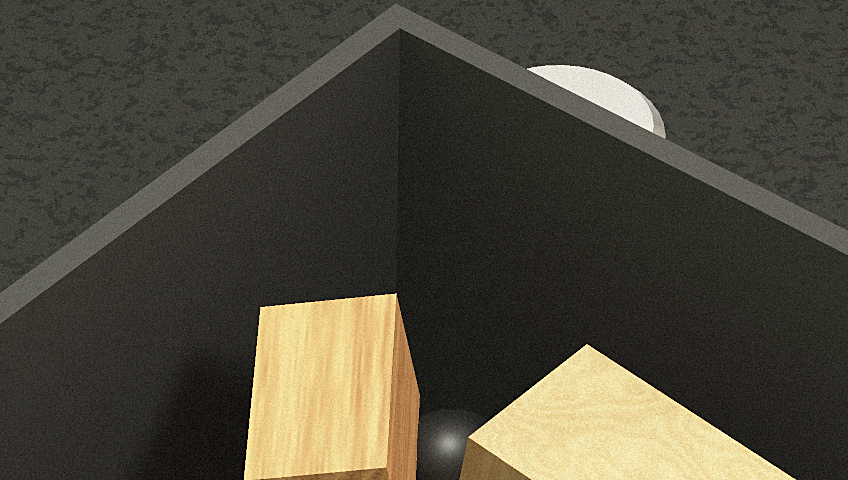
The z-distance from the camera to pixel (666, 161) is 108 cm.
In this image, the depth of pixel (501, 267) is roughly 115 cm.
Pixel (484, 403) sits 120 cm from the camera.
As the crow flies, pixel (808, 477) to pixel (654, 425) is 10 cm.
The 3D distance between pixel (666, 161) and pixel (390, 306) comes to 10 cm.
The 3D distance between pixel (90, 351) and pixel (501, 267) comes to 15 cm.
